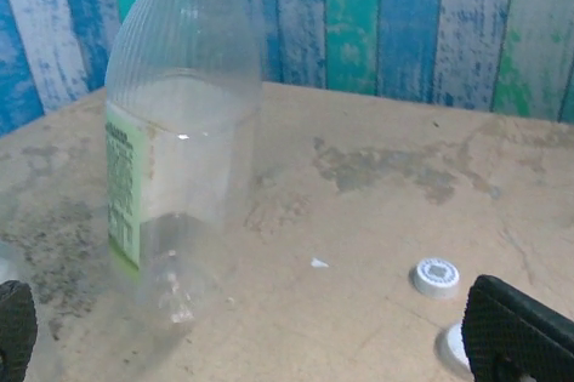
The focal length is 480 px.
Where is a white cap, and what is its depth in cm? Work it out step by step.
Location: (435, 275)
Edge pixels: (435, 257), (435, 297)
Span in pixels = 297 - 257 = 40 px
Actual span ~ 3.0 cm
Depth = focal length * actual span / span in pixels = 480 * 3.0 / 40 = 36.0 cm
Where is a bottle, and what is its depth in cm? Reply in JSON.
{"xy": [185, 67], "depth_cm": 19.2}
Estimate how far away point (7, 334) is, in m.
0.084
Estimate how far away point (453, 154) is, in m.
0.510
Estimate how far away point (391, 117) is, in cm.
60.3
